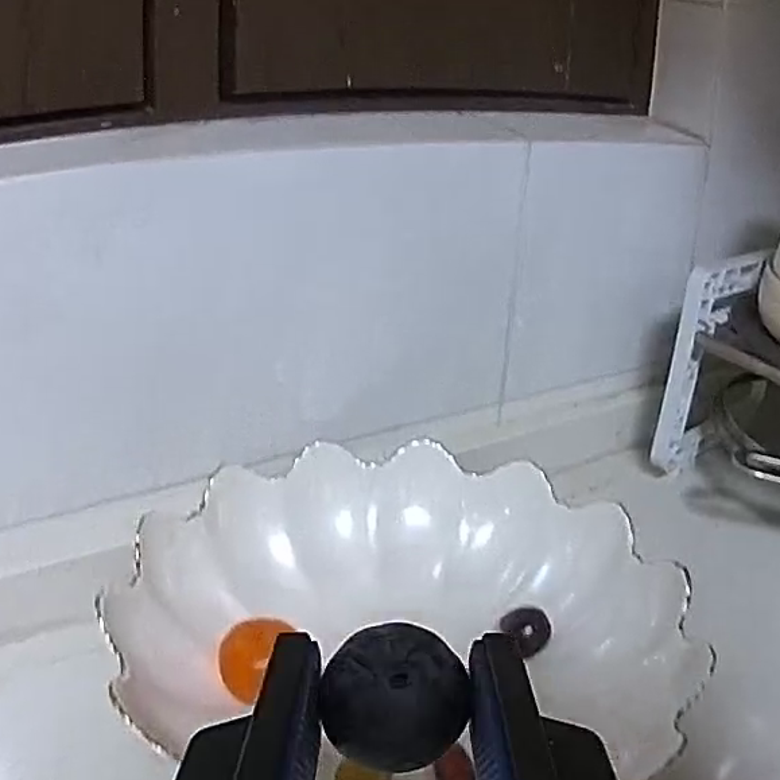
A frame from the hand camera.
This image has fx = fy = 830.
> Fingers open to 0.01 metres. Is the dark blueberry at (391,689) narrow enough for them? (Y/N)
N
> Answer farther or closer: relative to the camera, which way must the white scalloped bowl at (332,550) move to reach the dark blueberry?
closer
